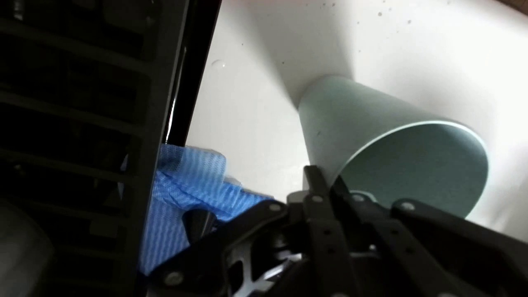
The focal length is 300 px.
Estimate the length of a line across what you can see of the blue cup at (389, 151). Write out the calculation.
True size ≈ 13.2 cm
Endpoints: (299, 116), (483, 188)
Size in the image = sqrt((483 - 299)^2 + (188 - 116)^2) = 198 px
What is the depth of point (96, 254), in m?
0.292
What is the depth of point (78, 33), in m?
0.215
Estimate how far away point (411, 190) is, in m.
0.200
